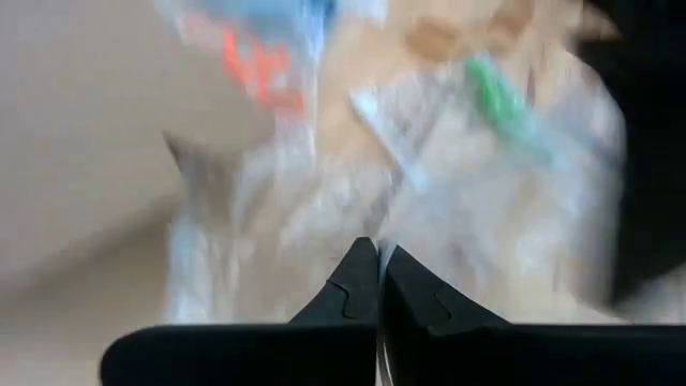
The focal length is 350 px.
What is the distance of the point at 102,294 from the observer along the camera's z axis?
0.14 metres

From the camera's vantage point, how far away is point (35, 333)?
5.16 inches

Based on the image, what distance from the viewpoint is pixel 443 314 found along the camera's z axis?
61mm

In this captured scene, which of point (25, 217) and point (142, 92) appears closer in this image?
point (25, 217)

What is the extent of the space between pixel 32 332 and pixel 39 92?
0.12 m

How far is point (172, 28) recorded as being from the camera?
0.720 ft

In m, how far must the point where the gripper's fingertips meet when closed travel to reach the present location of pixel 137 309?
0.11

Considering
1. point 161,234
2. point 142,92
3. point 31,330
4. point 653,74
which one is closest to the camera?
point 653,74

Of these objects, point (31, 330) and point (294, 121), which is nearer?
point (31, 330)

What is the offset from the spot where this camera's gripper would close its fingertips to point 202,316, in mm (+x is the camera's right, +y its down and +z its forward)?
(-71, 32, 37)

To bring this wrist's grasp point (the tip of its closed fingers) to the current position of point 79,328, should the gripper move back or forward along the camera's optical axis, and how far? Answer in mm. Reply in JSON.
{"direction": "forward", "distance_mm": 27}

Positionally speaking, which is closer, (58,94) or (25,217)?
(25,217)

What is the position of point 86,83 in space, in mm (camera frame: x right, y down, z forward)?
(-139, -60, 184)

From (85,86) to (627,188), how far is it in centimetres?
24.1

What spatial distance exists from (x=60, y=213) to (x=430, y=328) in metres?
0.17

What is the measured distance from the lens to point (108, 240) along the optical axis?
6.05 inches

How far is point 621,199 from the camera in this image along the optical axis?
0.10m

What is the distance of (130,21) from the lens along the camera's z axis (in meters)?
0.21

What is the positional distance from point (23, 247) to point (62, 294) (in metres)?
0.03

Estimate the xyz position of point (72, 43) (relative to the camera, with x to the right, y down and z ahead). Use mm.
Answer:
(-153, -85, 192)

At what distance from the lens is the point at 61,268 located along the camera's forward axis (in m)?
0.14

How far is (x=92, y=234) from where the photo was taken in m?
0.15

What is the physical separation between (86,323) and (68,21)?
0.17 m

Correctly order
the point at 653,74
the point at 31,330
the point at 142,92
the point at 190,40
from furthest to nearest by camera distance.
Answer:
1. the point at 190,40
2. the point at 142,92
3. the point at 31,330
4. the point at 653,74

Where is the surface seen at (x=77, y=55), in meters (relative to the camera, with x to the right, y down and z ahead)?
(-0.148, -0.078, 0.189)

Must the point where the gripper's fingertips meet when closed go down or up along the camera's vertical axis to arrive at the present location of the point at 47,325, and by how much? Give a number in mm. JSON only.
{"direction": "down", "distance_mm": 31}

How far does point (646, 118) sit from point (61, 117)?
237 mm
